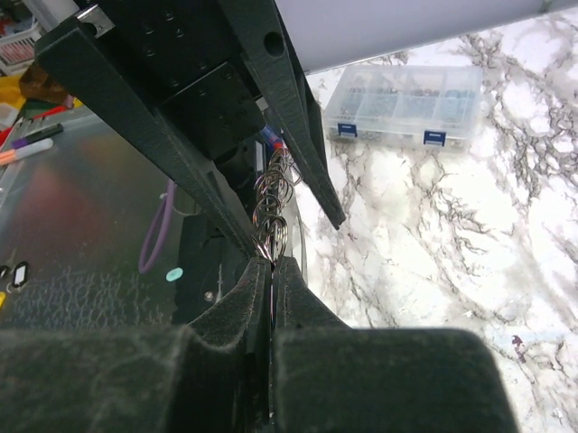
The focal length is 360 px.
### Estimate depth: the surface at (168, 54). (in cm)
The surface at (168, 54) sits about 15.3cm away.

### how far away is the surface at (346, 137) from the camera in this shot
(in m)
0.516m, roughly.

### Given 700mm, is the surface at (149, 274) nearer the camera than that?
Yes

